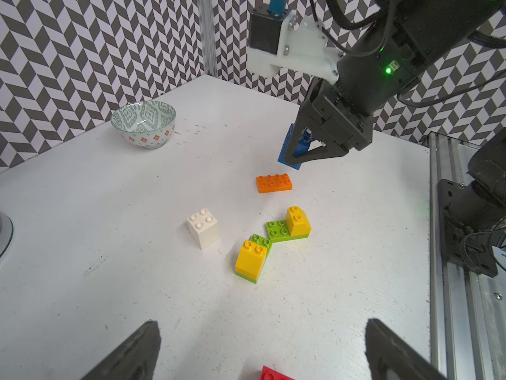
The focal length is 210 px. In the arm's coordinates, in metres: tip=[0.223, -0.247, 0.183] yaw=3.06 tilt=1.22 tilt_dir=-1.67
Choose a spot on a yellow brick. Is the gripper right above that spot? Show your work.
Yellow brick: at (250, 260)
Where the gripper would land: (242, 372)
Gap right in the picture ≈ 0.009 m
Gap up in the picture ≈ 0.102 m
Picture right, in the arm's axes = (cos(yaw), sin(yaw)) = (cos(3.06), sin(3.06)) = (-0.997, 0.082)
Picture up, in the arm's axes = (-sin(yaw), cos(yaw)) = (-0.082, -0.997)
Move = gap right × picture right + gap up × picture up = 0.009 × (-0.997, 0.082) + 0.102 × (-0.082, -0.997) = (-0.017, -0.101) m
New position = tip + move = (0.223, -0.247) + (-0.017, -0.101) = (0.206, -0.348) m
Distance to move = √((-0.017)² + (-0.101)²) = 0.102 m
Lined up (within 0.02 m)? 0.102 ≥ 0.02, so no
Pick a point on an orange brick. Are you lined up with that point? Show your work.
Orange brick: at (274, 182)
Where the gripper would land: (242, 372)
Gap right in the picture ≈ 0.055 m
Gap up in the picture ≈ 0.256 m
Picture right, in the arm's axes = (cos(yaw), sin(yaw)) = (cos(3.06), sin(3.06)) = (-0.997, 0.082)
Picture up, in the arm's axes = (-sin(yaw), cos(yaw)) = (-0.082, -0.997)
Move = gap right × picture right + gap up × picture up = 0.055 × (-0.997, 0.082) + 0.256 × (-0.082, -0.997) = (-0.076, -0.251) m
New position = tip + move = (0.223, -0.247) + (-0.076, -0.251) = (0.147, -0.498) m
Distance to move = √((-0.076)² + (-0.251)²) = 0.262 m
Lined up (within 0.02 m)? 0.262 ≥ 0.02, so no
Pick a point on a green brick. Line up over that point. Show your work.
Green brick: at (261, 240)
Where the gripper would land: (242, 372)
Gap right in the picture ≈ 0.025 m
Gap up in the picture ≈ 0.138 m
Picture right, in the arm's axes = (cos(yaw), sin(yaw)) = (cos(3.06), sin(3.06)) = (-0.997, 0.082)
Picture up, in the arm's axes = (-sin(yaw), cos(yaw)) = (-0.082, -0.997)
Move = gap right × picture right + gap up × picture up = 0.025 × (-0.997, 0.082) + 0.138 × (-0.082, -0.997) = (-0.036, -0.136) m
New position = tip + move = (0.223, -0.247) + (-0.036, -0.136) = (0.187, -0.383) m
Distance to move = √((-0.036)² + (-0.136)²) = 0.141 m
Already lined up (within 0.02 m)? 0.141 ≥ 0.02, so no
